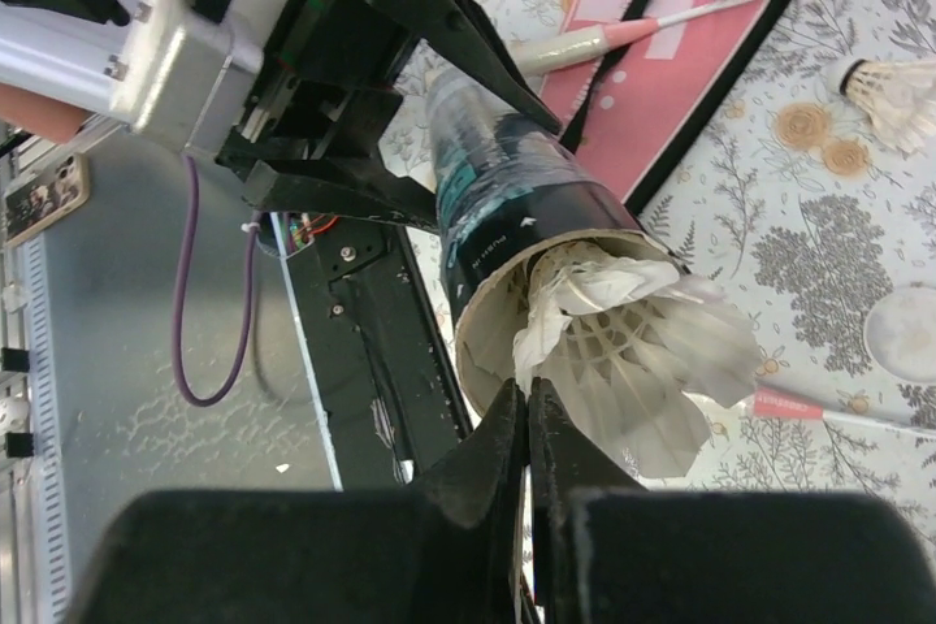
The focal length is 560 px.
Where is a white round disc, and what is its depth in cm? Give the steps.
Pixel: (922, 332)
Opposite edges: (921, 287), (921, 382)
Size in the image = 382 - 287 = 95 px
Physical size ≈ 6.3 cm
Distance = focal length × physical size / size in the image = 560 × 6.3 / 95 = 37.1 cm
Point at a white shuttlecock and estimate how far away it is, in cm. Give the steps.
Pixel: (906, 91)
Opposite edges: (899, 63), (903, 151)
Size in the image = √((903 - 899)² + (151 - 63)²) = 88 px
Physical size ≈ 6.0 cm
Distance = focal length × physical size / size in the image = 560 × 6.0 / 88 = 38.2 cm
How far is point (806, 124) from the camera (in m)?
0.43
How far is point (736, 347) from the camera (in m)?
0.15
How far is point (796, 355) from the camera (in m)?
0.40
